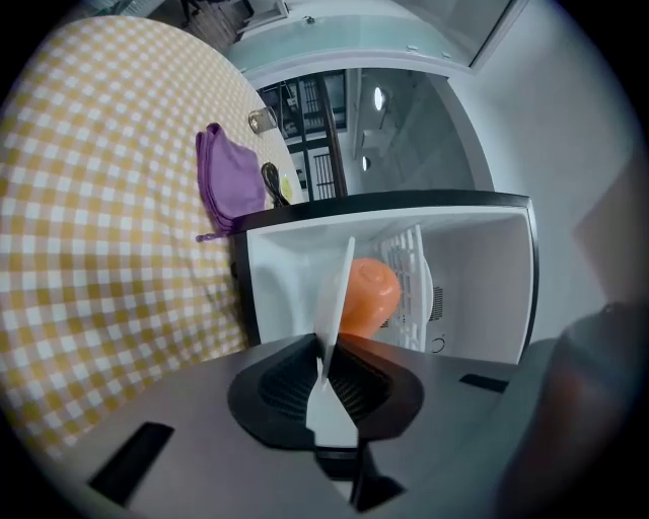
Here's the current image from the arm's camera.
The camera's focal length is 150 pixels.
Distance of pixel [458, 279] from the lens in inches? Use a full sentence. The distance from the camera to pixel [458, 279] comes out to 10.6 in.
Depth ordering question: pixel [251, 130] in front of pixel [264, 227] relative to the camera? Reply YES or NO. NO.
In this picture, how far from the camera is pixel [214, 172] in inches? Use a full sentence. By my estimate, pixel [214, 172] is 5.9 in from the camera.
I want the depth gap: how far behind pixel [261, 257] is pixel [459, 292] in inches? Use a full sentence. The front-to-back separation from pixel [261, 257] back to pixel [459, 292] is 3.2 in.
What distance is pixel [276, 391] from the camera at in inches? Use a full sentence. Looking through the camera, pixel [276, 391] is about 2.3 in away.
